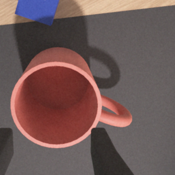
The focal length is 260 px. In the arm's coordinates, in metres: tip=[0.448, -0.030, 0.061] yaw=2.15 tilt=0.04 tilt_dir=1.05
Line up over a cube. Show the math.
Cube: at (38, 1)
Going straight down, the gripper lands at: (57, 81)
Error right in the picture ≈ -0.014 m
Error up in the picture ≈ 0.081 m
Picture right, in the arm's axes = (cos(yaw), sin(yaw)) = (cos(2.15), sin(2.15)) = (-0.547, 0.837)
Picture up, in the arm's axes = (-sin(yaw), cos(yaw)) = (-0.837, -0.547)
Move = error right * picture right + error up * picture up = -0.014 * (-0.547, 0.837) + 0.081 * (-0.837, -0.547) = (-0.060, -0.056) m
New position = tip + move = (0.448, -0.030) + (-0.060, -0.056) = (0.388, -0.086) m
Length of the move = sqrt((-0.060)^2 + (-0.056)^2) = 0.082 m
Lined up before moving (within 0.02 m)? 0.082 >= 0.02, so no
